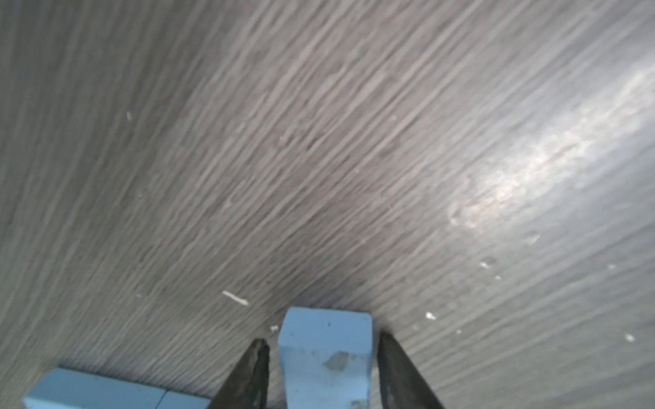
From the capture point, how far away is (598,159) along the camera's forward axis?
6.2 centimetres

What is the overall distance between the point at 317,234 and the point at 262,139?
30mm

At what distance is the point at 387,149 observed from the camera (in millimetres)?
67

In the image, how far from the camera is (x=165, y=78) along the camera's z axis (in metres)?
0.066

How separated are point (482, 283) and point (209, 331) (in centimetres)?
9.7

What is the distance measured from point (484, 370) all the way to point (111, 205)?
0.442 feet

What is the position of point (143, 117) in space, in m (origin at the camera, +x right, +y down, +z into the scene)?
(-0.050, -0.022, 0.071)

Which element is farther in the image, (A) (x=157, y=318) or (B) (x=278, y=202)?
(A) (x=157, y=318)

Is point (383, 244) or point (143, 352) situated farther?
point (143, 352)

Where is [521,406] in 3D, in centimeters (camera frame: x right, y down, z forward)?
(6.9, 6.7, 9.6)

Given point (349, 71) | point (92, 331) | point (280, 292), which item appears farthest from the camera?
point (92, 331)

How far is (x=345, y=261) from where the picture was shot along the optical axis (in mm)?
81

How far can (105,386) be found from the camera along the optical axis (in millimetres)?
118

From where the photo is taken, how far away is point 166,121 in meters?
0.070

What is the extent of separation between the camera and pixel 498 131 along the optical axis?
0.205 feet

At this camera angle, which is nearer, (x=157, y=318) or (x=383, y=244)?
(x=383, y=244)

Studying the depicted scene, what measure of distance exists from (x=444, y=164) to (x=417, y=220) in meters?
0.016

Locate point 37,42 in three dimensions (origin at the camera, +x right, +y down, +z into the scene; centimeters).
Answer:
(-7.5, -3.9, 6.6)

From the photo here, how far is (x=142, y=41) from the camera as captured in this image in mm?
63

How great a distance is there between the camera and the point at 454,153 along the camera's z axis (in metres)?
0.065

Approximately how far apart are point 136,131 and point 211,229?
0.033 m

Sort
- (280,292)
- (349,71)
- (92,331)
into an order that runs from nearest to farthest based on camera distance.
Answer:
(349,71), (280,292), (92,331)

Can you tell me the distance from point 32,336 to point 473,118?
19.4 cm
